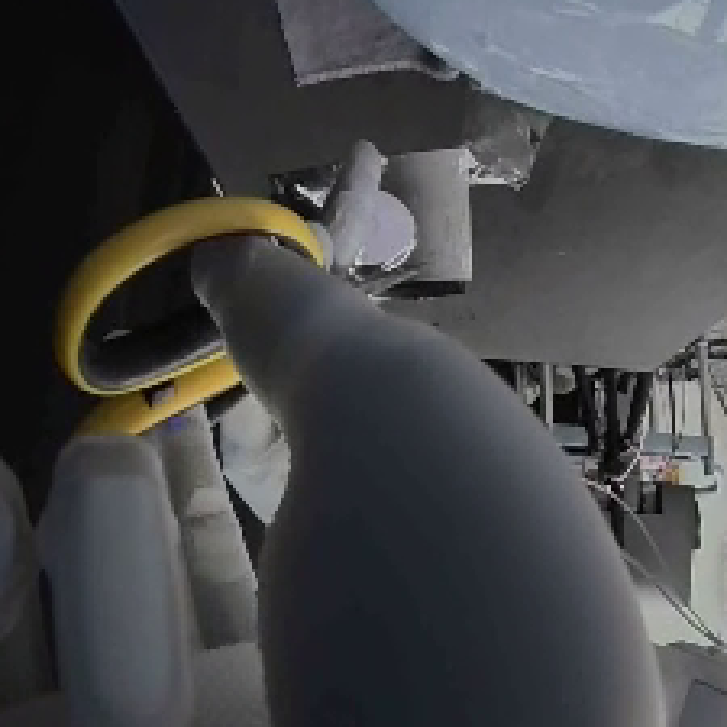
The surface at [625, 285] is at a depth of 17 in.
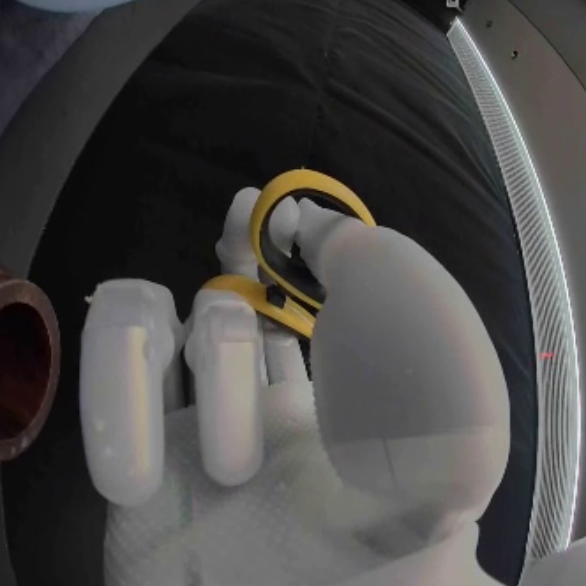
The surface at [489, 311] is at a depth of 31 in.
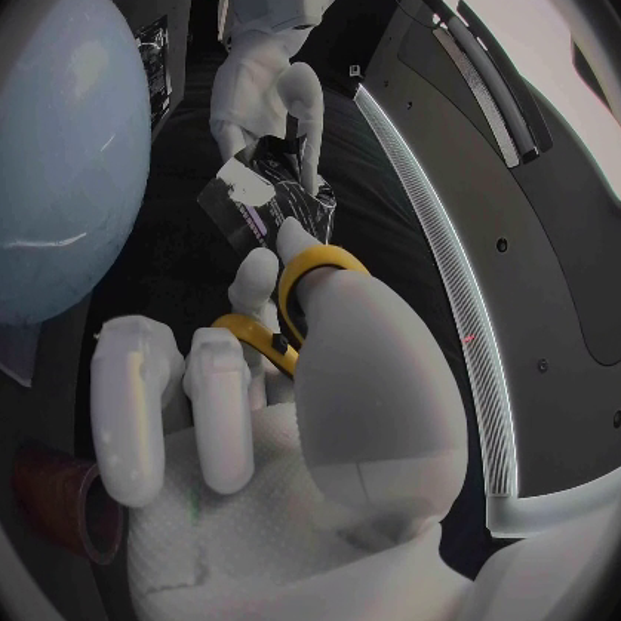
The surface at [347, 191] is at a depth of 44 in.
